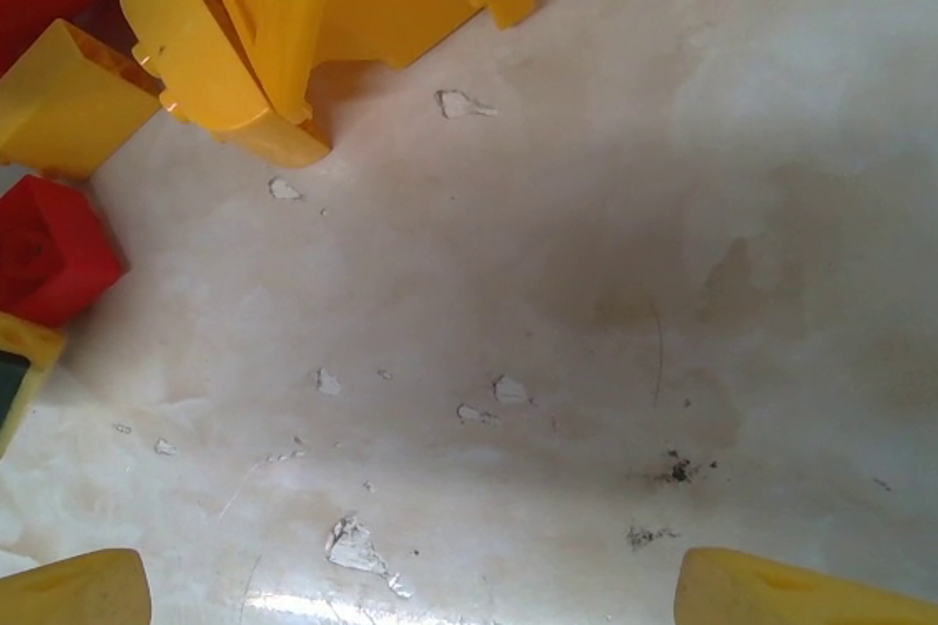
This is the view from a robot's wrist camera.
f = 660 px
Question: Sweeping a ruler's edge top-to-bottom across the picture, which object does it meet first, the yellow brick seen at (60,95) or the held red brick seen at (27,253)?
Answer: the yellow brick

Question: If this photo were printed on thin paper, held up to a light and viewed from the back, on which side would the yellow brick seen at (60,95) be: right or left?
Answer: right

